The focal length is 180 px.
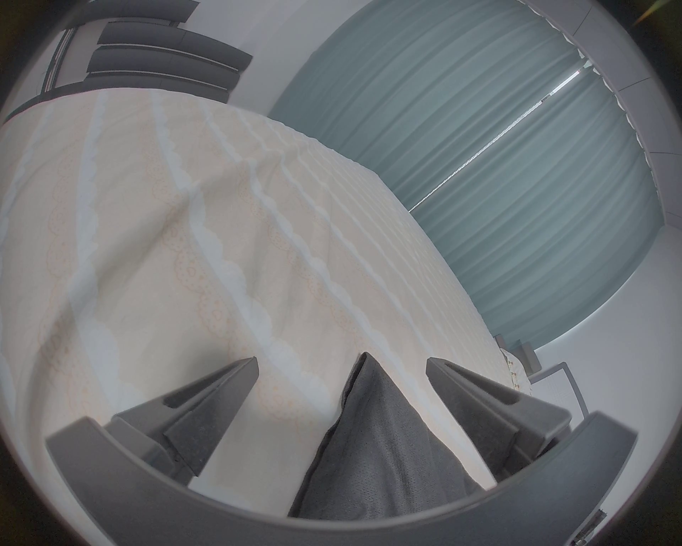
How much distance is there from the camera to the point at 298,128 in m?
1.34

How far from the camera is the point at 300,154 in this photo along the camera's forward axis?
0.30 meters

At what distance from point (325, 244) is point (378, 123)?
1398mm

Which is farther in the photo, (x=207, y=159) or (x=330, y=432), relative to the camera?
(x=207, y=159)

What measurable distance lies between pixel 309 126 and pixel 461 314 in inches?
67.01

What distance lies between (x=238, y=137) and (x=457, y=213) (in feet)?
4.28

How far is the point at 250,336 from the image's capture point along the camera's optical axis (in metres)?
0.09

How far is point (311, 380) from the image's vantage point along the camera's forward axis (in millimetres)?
95

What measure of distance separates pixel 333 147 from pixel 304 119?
0.41 meters

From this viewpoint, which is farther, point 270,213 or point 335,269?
point 335,269

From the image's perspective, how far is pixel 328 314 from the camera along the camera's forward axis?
0.13 metres

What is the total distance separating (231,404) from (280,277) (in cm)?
8.1

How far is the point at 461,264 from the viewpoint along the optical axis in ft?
3.85

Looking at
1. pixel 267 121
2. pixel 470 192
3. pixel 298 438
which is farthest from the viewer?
pixel 470 192

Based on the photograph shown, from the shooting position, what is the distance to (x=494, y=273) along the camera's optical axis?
42.56 inches

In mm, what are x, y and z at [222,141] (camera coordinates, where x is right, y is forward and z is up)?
(-133, 159, 149)

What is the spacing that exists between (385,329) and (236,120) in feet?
1.19

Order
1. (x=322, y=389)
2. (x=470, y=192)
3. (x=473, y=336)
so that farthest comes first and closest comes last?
(x=470, y=192)
(x=473, y=336)
(x=322, y=389)

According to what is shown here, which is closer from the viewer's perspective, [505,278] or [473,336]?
[473,336]

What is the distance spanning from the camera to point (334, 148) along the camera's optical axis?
50.32 inches

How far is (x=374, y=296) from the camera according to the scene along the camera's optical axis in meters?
0.19

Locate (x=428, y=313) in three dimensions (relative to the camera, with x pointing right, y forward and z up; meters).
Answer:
(0.147, 0.282, -0.068)

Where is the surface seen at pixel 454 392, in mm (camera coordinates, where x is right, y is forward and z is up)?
(49, 62, -51)
